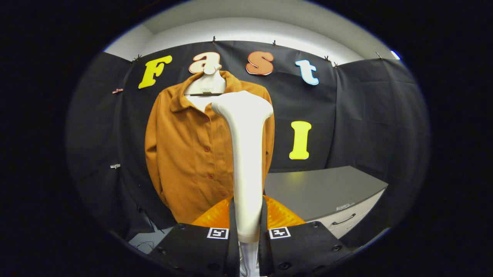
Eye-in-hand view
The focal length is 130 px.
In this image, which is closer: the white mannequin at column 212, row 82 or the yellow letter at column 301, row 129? the white mannequin
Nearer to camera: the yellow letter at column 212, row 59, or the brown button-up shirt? the brown button-up shirt
